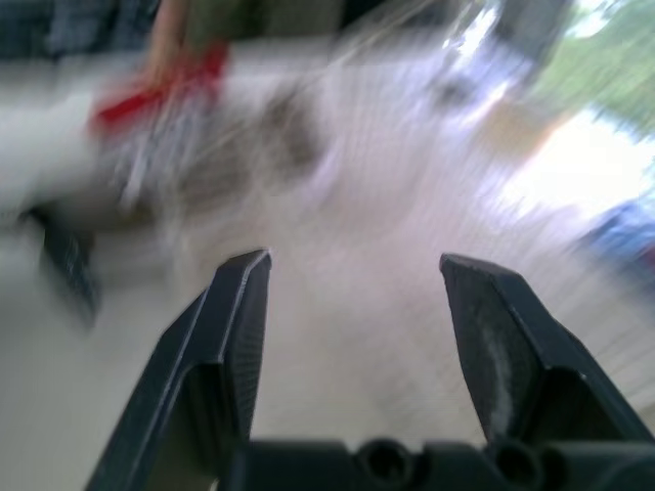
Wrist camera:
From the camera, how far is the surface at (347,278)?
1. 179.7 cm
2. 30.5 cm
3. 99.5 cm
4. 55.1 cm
2
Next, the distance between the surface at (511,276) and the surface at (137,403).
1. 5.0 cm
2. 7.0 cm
2
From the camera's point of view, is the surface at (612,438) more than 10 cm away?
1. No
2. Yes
1
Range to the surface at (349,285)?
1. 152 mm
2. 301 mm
2
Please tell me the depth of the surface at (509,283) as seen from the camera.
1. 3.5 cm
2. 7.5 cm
2
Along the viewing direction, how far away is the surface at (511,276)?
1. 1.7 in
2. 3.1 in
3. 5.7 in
2
